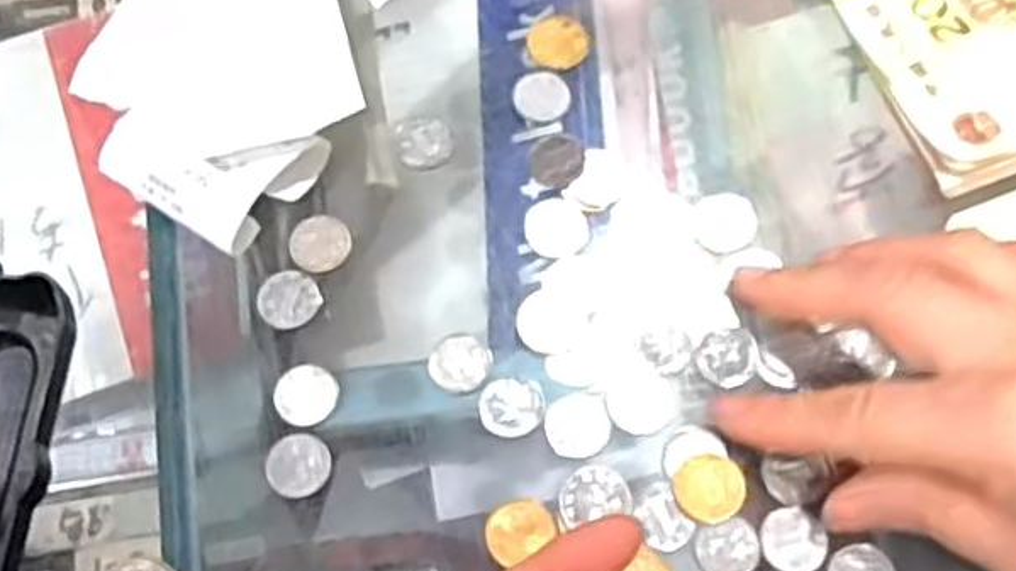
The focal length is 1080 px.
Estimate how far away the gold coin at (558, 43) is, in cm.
35.3
